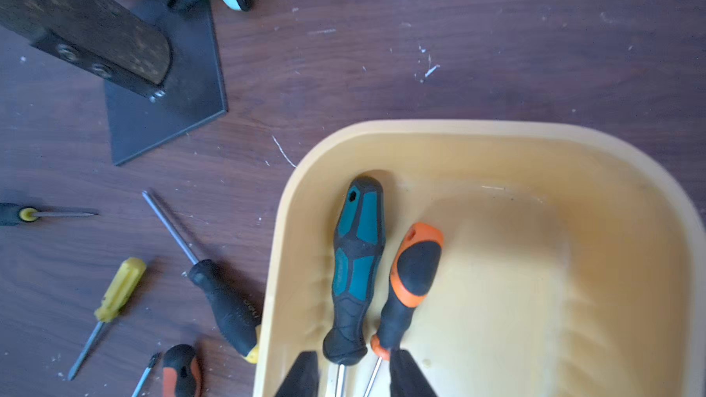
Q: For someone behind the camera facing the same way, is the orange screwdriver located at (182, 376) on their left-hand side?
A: yes
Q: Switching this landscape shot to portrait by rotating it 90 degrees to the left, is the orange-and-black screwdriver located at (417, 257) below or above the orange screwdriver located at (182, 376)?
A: above
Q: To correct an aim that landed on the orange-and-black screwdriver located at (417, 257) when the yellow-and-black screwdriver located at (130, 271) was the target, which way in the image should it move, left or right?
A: left
